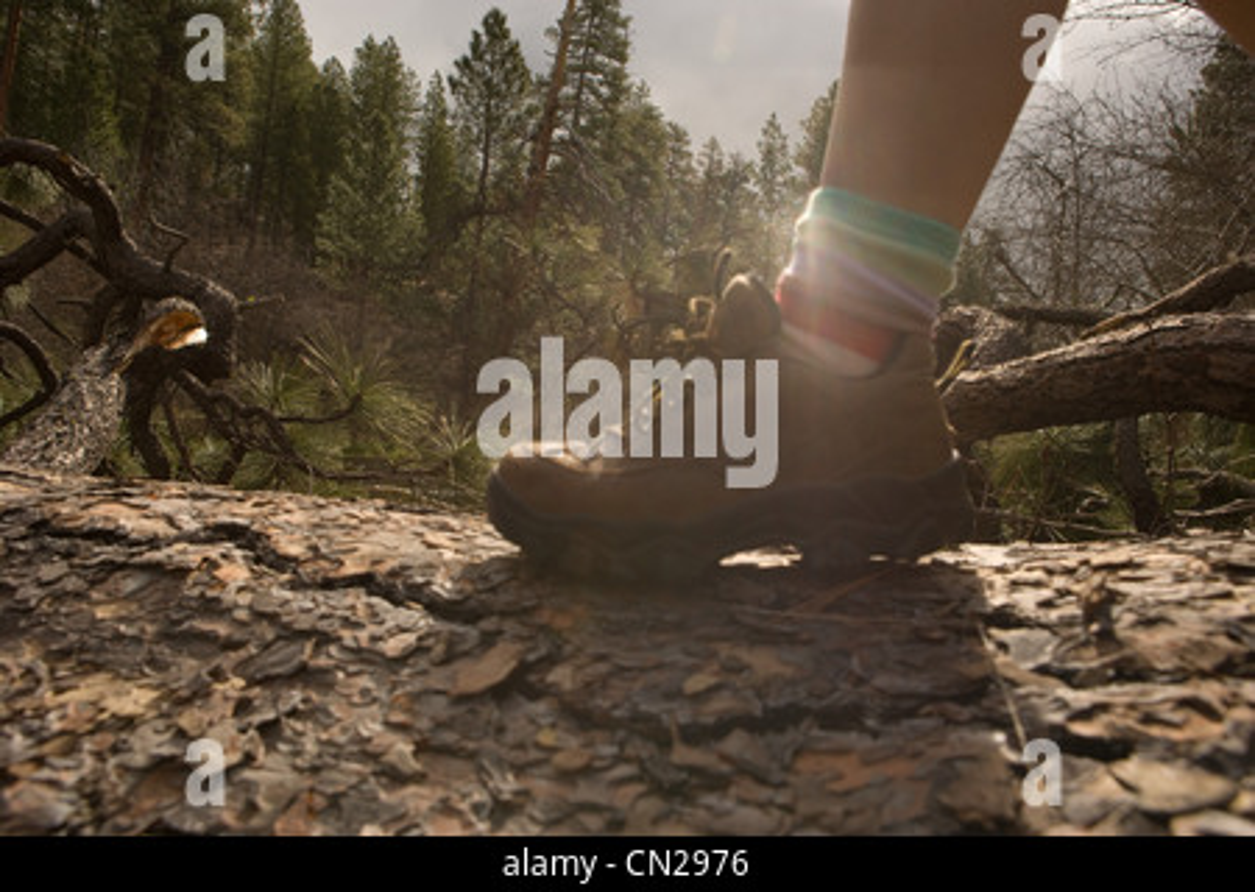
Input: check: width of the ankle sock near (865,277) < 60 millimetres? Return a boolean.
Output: False
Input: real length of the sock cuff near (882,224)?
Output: 95 millimetres
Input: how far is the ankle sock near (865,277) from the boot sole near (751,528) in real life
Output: 166 millimetres
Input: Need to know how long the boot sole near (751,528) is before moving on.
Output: 275 millimetres
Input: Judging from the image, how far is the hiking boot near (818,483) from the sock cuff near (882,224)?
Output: 160 millimetres
